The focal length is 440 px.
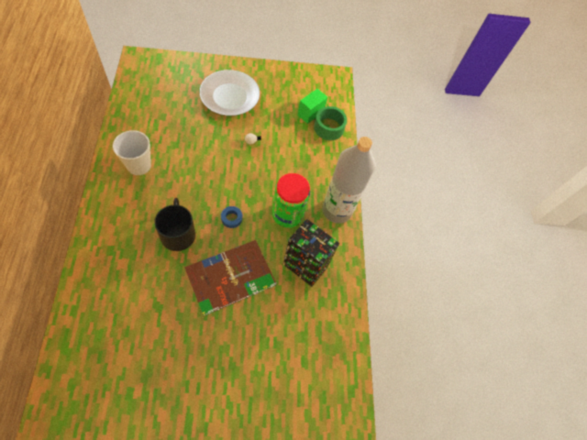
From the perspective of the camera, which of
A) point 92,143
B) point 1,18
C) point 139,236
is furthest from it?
point 92,143

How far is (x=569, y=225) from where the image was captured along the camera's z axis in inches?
83.03

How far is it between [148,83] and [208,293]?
71.6cm

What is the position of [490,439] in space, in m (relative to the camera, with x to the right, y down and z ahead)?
(0.737, 0.823, 1.630)

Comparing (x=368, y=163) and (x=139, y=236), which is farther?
(x=139, y=236)

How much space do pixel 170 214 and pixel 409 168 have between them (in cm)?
139.6

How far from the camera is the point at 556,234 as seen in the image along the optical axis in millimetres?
2077

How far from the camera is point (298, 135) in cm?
132.9

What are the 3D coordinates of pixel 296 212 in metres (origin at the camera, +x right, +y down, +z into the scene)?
(0.008, -0.020, 1.101)

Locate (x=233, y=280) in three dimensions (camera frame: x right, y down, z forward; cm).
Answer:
(-15.0, 15.0, 108.7)

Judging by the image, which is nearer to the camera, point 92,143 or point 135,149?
point 135,149

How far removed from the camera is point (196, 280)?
3.529ft

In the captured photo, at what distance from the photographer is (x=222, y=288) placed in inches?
42.29

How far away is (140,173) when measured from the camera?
120.1 centimetres

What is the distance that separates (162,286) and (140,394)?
0.817ft

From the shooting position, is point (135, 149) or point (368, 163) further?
point (135, 149)

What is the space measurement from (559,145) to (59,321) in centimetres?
245.8

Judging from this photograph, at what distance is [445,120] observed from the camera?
233.0 cm

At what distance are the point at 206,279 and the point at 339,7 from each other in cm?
219.1

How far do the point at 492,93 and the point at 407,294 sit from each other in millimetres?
1352

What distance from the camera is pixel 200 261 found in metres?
1.099

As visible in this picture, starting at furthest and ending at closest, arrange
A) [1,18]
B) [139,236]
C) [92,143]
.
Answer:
[92,143] > [139,236] > [1,18]

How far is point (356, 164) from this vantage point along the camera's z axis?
3.217 feet
